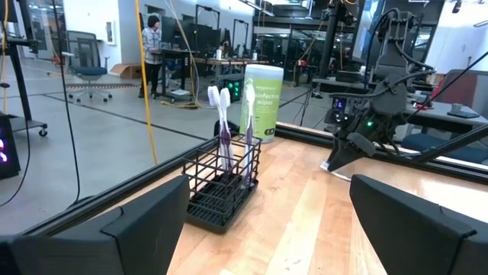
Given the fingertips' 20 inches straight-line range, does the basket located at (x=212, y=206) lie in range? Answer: Yes
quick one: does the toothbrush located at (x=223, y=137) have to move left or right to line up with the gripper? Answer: Right
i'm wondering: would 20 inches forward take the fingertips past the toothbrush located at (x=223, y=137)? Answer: Yes
